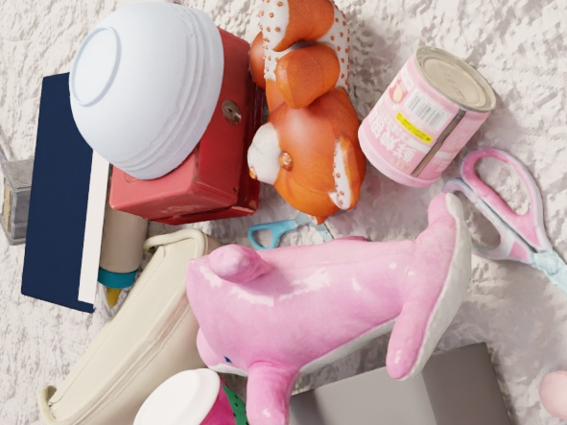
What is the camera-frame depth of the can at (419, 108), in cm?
60.8
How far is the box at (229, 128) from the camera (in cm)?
78.3
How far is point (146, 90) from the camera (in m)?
0.683
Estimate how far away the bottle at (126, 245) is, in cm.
93.0
